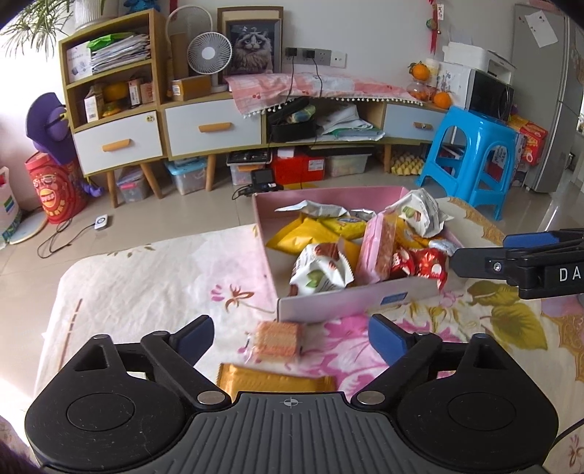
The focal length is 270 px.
So is the small orange cracker packet located at 277,339 further from the camera than 4 inches, would you say? Answer: yes
Could you estimate how far the gold packet located at 274,381 is from the camera (inches)? Answer: roughly 8.6 inches
In terms of depth, which comes first from the camera: the pink box located at 339,303 or the low cabinet located at 212,128? Answer: the pink box
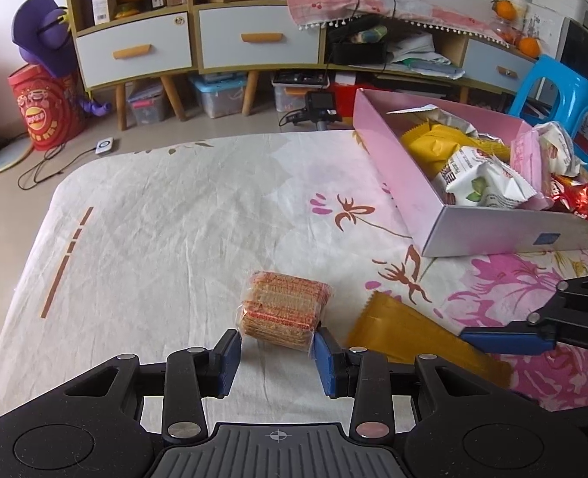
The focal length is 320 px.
So is the surface at 248,162 further from the camera than 20 inches, would you say? Answer: no
Could you estimate how far the pink box located at 491,232 is from the camera (inches)? Answer: roughly 7.7 inches
In terms of depth, which comes first from the camera: the surface at 463,246 or the surface at 20,159? Answer: the surface at 463,246
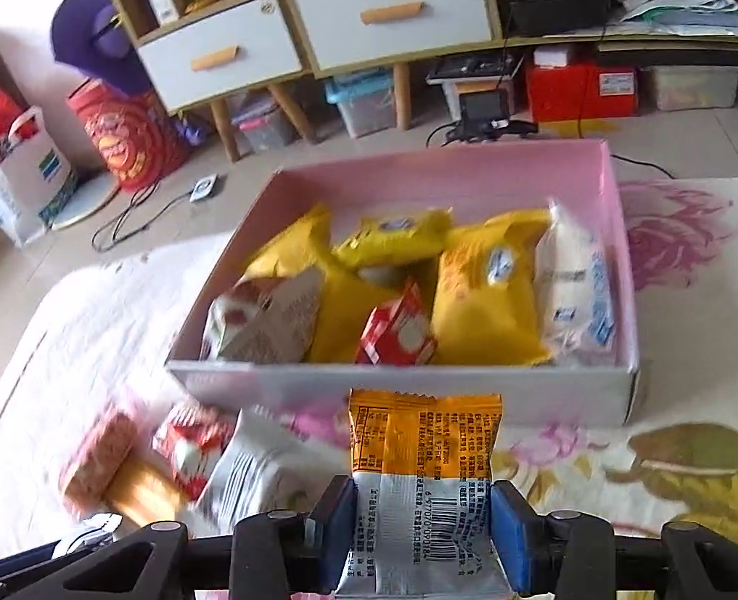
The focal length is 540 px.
So is the brown-and-white pack located at 268,322 further from the camera than 4.6 inches, would you say? Answer: yes
Could you estimate how far the white-and-blue bag located at 576,286 is from the camera (inches)? Answer: roughly 10.6 inches
In terms of depth, which comes first from the camera: the orange-and-silver snack packet located at 427,489 or the small red carton located at 398,337? Answer: the orange-and-silver snack packet
